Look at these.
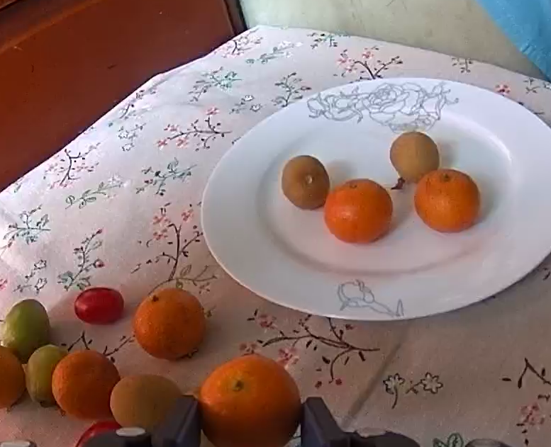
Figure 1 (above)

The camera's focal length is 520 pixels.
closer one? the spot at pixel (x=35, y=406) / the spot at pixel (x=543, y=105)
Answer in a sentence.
Of the spot at pixel (x=35, y=406) and the spot at pixel (x=543, y=105), the one in front from the camera's view is the spot at pixel (x=35, y=406).

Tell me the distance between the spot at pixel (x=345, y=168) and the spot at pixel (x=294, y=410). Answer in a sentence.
The spot at pixel (x=345, y=168) and the spot at pixel (x=294, y=410) are 196 millimetres apart.

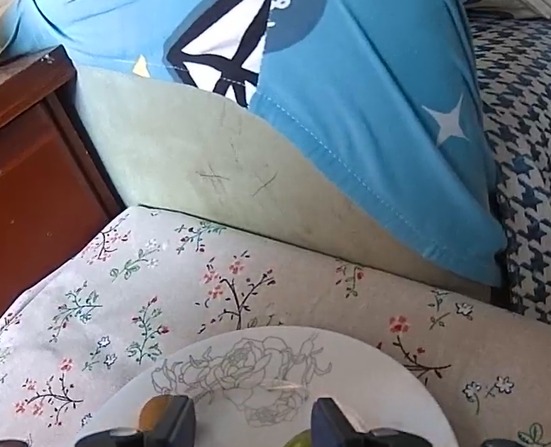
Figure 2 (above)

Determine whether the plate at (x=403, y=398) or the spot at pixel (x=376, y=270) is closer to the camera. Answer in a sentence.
Looking at the plate at (x=403, y=398) and the spot at pixel (x=376, y=270), what sits nearer the lens is the plate at (x=403, y=398).

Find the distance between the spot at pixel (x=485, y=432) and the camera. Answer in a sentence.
The distance between the camera and the spot at pixel (x=485, y=432) comes out to 202 millimetres.

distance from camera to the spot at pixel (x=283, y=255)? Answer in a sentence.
The z-distance from the camera to the spot at pixel (x=283, y=255) is 327 millimetres.

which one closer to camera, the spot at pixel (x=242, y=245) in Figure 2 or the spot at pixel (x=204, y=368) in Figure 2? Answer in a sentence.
Out of the spot at pixel (x=242, y=245) in Figure 2 and the spot at pixel (x=204, y=368) in Figure 2, closest to the camera is the spot at pixel (x=204, y=368) in Figure 2.

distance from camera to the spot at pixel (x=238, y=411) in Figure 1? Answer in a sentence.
In camera coordinates, the spot at pixel (x=238, y=411) in Figure 1 has a depth of 126 millimetres.

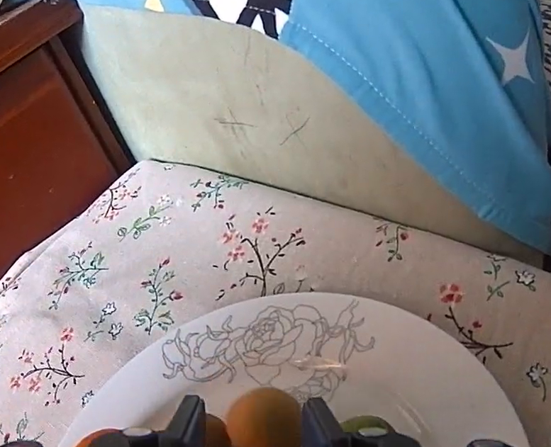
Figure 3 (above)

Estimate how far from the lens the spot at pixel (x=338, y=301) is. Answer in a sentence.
The distance between the camera and the spot at pixel (x=338, y=301) comes out to 228 millimetres.

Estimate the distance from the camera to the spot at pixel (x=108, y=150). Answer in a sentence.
From where the picture was taken, the spot at pixel (x=108, y=150) is about 418 millimetres away.

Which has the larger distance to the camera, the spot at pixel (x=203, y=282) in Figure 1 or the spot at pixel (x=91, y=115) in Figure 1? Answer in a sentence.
Of the spot at pixel (x=203, y=282) in Figure 1 and the spot at pixel (x=91, y=115) in Figure 1, the camera is farther from the spot at pixel (x=91, y=115) in Figure 1.

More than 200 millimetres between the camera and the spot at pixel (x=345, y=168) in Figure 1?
yes

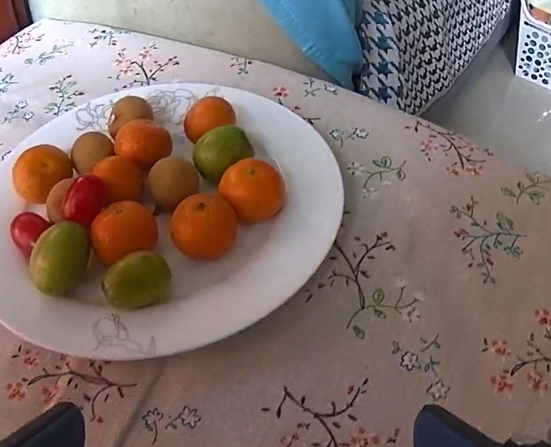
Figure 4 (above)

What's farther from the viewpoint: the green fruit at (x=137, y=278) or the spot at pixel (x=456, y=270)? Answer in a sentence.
Between the spot at pixel (x=456, y=270) and the green fruit at (x=137, y=278), the one that lies farther from the camera is the spot at pixel (x=456, y=270).

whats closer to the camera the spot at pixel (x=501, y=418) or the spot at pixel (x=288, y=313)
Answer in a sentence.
Checking the spot at pixel (x=501, y=418) against the spot at pixel (x=288, y=313), the one with less depth is the spot at pixel (x=501, y=418).

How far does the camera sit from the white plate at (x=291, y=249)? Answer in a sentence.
From where the picture was taken, the white plate at (x=291, y=249) is about 247 millimetres away.

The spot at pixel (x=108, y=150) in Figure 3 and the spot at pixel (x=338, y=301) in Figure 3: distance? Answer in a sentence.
Measured point to point, the spot at pixel (x=108, y=150) in Figure 3 and the spot at pixel (x=338, y=301) in Figure 3 are 269 millimetres apart.

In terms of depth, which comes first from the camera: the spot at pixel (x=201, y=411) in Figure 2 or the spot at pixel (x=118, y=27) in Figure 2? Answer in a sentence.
Between the spot at pixel (x=201, y=411) in Figure 2 and the spot at pixel (x=118, y=27) in Figure 2, the lens is nearest to the spot at pixel (x=201, y=411) in Figure 2.

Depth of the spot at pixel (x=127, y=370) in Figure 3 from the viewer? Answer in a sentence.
The spot at pixel (x=127, y=370) in Figure 3 is at a depth of 239 millimetres.

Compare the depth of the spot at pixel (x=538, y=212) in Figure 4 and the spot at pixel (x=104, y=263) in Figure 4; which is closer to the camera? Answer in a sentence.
The spot at pixel (x=538, y=212) in Figure 4 and the spot at pixel (x=104, y=263) in Figure 4 differ in depth, and the closer of them is the spot at pixel (x=104, y=263) in Figure 4.

